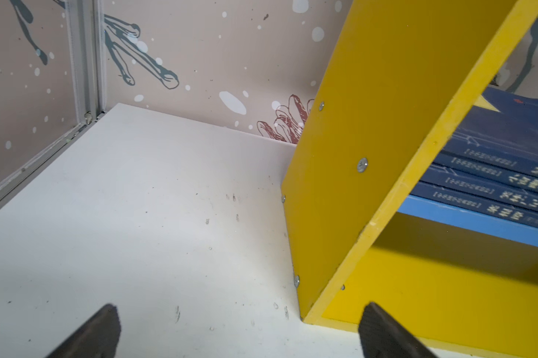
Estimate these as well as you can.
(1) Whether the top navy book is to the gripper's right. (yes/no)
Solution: Yes
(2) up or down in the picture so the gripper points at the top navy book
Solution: Up
